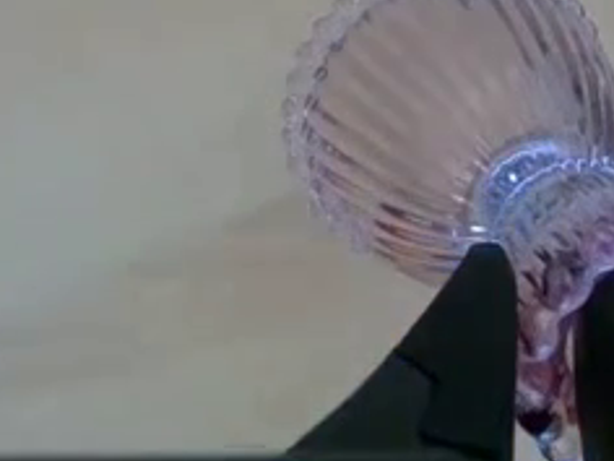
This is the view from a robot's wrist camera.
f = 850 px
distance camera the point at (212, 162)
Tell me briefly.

The point at (212, 162) is at a depth of 23.8 centimeters.

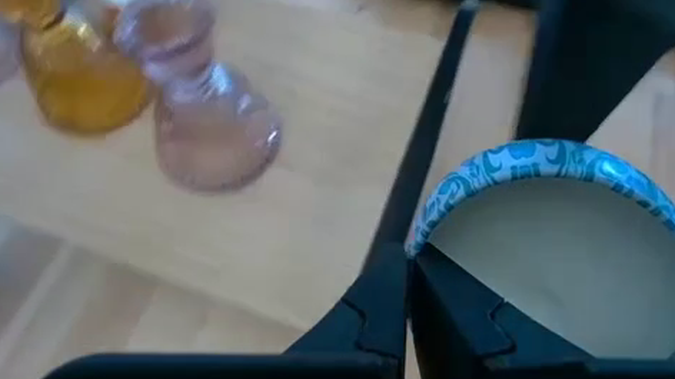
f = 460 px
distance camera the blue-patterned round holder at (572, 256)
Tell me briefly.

The blue-patterned round holder at (572, 256) is at a depth of 10.8 centimeters.

